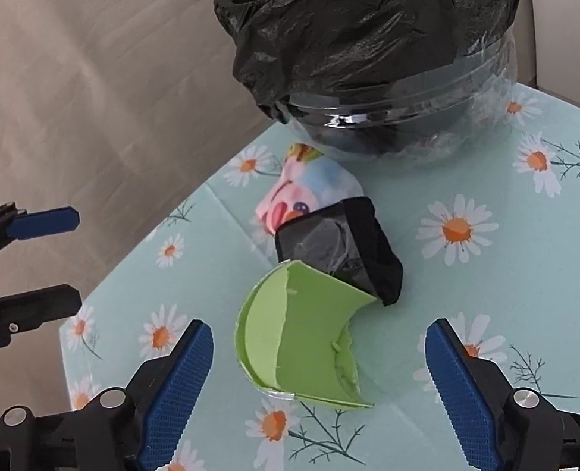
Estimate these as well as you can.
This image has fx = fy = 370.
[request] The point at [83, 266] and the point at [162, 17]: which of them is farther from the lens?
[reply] the point at [83, 266]
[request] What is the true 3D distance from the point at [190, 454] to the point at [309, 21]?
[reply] 311 mm
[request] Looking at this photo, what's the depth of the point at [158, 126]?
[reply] 562 mm
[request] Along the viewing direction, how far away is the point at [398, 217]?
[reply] 281 mm
